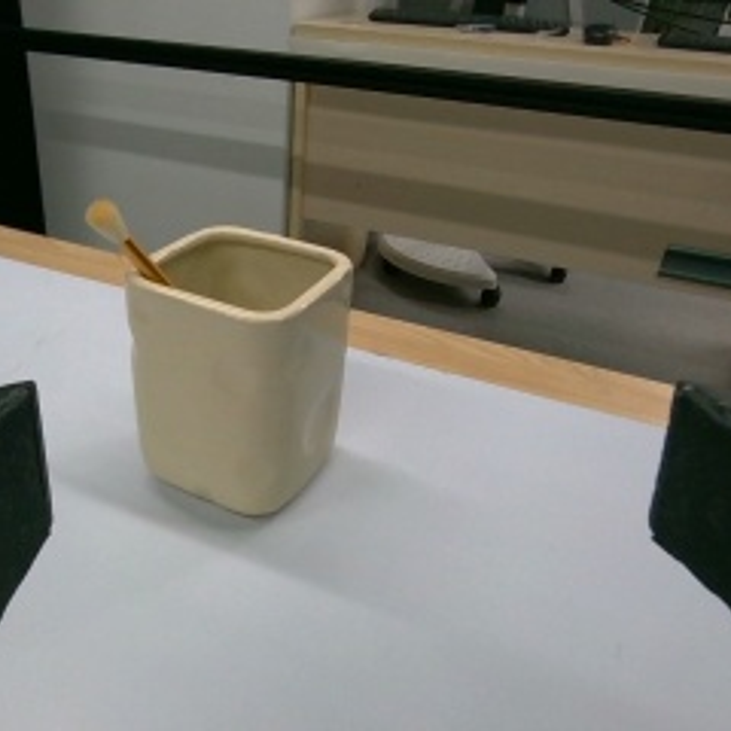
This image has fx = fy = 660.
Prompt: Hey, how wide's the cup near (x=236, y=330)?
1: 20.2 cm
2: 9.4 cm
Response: 2

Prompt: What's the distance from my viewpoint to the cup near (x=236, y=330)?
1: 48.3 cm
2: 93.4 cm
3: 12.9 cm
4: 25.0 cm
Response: 4

